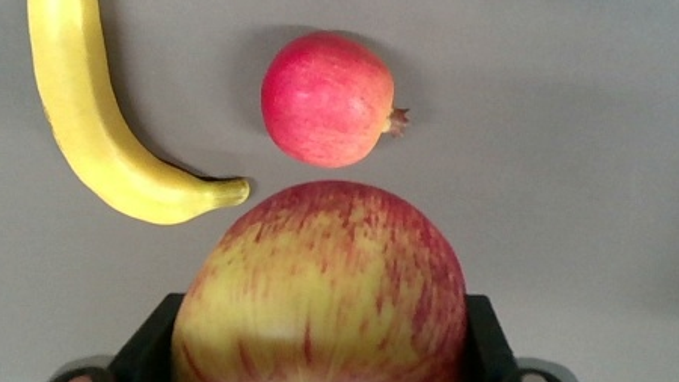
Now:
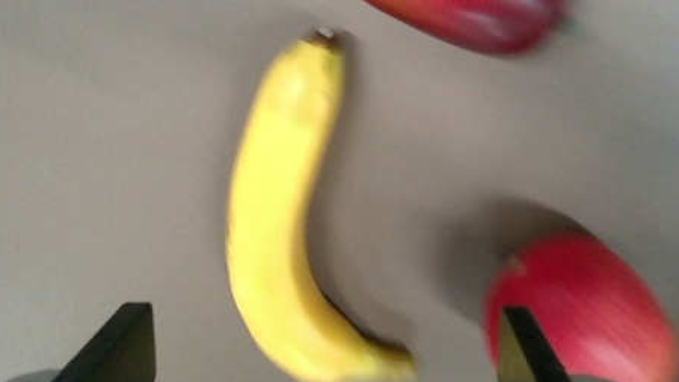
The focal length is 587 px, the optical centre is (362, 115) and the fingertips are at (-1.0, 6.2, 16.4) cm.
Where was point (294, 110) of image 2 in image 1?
[58, 8]
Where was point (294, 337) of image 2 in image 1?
[140, 193]
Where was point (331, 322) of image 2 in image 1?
[168, 174]
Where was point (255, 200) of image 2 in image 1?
[58, 90]
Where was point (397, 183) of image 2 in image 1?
[173, 47]
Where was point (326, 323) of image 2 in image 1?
[163, 176]
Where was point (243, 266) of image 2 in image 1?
[73, 148]
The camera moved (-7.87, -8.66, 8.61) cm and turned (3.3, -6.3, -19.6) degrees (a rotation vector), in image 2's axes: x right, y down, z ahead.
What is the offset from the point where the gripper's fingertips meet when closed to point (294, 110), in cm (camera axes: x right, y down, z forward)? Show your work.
Match in image 1: (58, 8)
Lens distortion: small
With the camera's turn undone = (58, 8) rotated by (-3.3, 6.3, 19.6) degrees = (182, -33)
Disparity in y = -33 - 110 = -143 px
Pixels from centre = -33 - 115 = -148 px
Depth = (focal length · move down - pixels from centre · move ahead) / disparity = (587 · (-8.66) - (-148) · 8.61) / (-143) = (-5083.42 - (-1274.28)) / (-143) = -3809.14 / (-143) = 26.6 cm
Right of the camera = (x - centre x) · depth / focal length = (294 - 362) · 26.6 / 587 = -3.1 cm
Down from the camera = (y - centre y) · depth / focal length = (110 - 115) · 26.6 / 587 = -0.2 cm
Offset = (right, down, depth) - fingertips = (-3.1, -0.2, 26.6) - (-1.0, 6.2, 16.4) = (-2.1, -6.4, 10.2) cm
Between the fingers? no
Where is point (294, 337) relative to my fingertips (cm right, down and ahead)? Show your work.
Match in image 1: (140, 193)
Lens distortion: small
With the camera's turn undone = (140, 193) rotated by (-3.3, 6.3, 19.6) degrees = (191, 157)
Disparity in y = 157 - 337 = -180 px
Pixels from centre = 157 - 115 = 42 px
Depth = (focal length · move down - pixels from centre · move ahead) / disparity = (587 · (-8.66) - 42 · 8.61) / (-180) = (-5083.42 - 361.62) / (-180) = -5445.04 / (-180) = 30.3 cm
Right of the camera = (x - centre x) · depth / focal length = (294 - 362) · 30.3 / 587 = -3.5 cm
Down from the camera = (y - centre y) · depth / focal length = (337 - 115) · 30.3 / 587 = 11.5 cm
Offset = (right, down, depth) - fingertips = (-3.5, 11.5, 30.3) - (-1.0, 6.2, 16.4) = (-2.5, 5.3, 13.9) cm
Between the fingers? no
